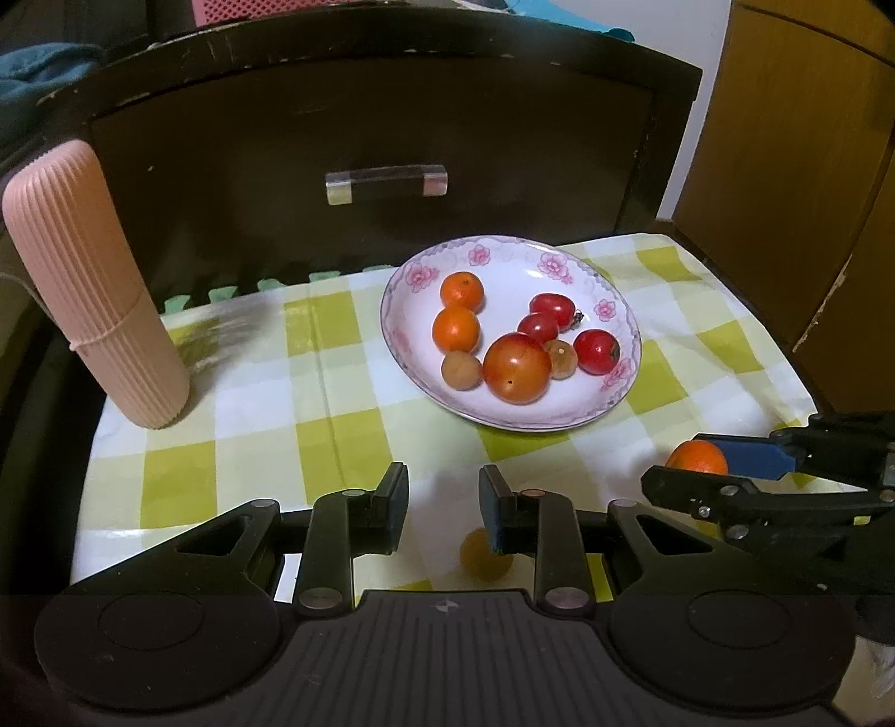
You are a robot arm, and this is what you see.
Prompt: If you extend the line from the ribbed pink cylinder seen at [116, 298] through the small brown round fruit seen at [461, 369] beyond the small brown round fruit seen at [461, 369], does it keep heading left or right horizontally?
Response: right

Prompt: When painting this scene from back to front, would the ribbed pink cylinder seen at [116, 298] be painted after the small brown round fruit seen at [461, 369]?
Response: yes

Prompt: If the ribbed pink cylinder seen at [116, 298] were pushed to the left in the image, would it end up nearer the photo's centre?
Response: no

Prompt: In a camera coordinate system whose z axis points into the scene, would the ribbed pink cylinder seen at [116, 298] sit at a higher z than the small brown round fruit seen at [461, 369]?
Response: no

